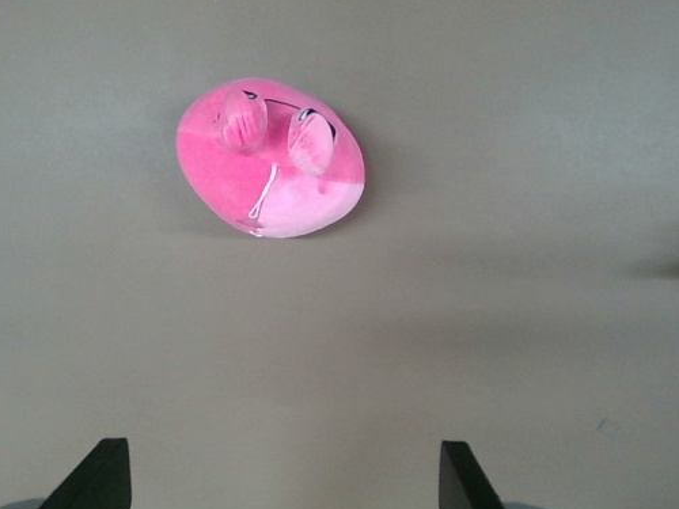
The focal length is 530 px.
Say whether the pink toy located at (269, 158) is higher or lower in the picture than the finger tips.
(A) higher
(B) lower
A
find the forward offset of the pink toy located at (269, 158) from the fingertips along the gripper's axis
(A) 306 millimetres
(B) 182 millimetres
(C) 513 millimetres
A
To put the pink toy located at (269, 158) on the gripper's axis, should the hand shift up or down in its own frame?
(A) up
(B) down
A
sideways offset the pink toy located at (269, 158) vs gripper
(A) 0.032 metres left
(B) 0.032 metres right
A
